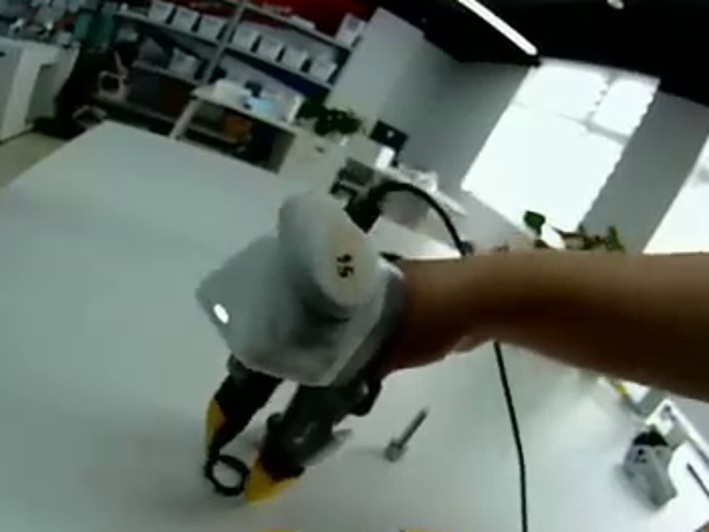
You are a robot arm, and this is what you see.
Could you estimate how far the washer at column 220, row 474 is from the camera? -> The washer at column 220, row 474 sits about 262 mm away.
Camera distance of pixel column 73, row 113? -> Depth: 3401 mm.
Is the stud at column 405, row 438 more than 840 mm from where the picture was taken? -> no
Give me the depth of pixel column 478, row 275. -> About 222 mm.
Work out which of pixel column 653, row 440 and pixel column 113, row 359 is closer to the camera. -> Pixel column 113, row 359.
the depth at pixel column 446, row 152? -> The camera is 5006 mm from pixel column 446, row 152.
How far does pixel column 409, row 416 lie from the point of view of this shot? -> 444 mm.
